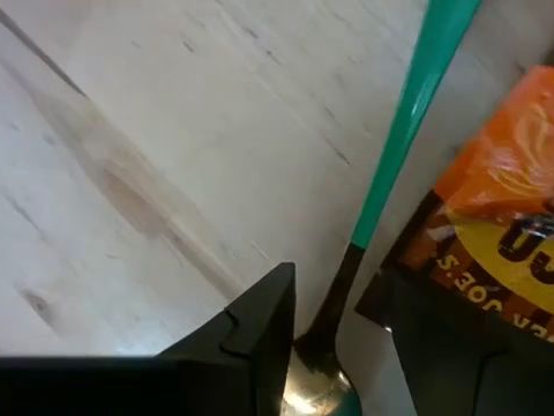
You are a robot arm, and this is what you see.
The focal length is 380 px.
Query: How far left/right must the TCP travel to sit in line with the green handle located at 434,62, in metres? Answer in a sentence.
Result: Lining my fingers up with the green handle located at 434,62 takes a sideways move of 0.022 metres right.
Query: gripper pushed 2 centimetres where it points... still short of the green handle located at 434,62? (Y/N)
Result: N.
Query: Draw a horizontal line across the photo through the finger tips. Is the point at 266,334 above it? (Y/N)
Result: N.
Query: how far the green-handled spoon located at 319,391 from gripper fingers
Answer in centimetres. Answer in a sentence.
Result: The gap between the jaw tips and the green-handled spoon located at 319,391 is about 4.3 centimetres.
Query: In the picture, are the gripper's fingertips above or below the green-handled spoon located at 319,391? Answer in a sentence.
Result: The gripper's fingertips appear above the green-handled spoon located at 319,391 in the picture.
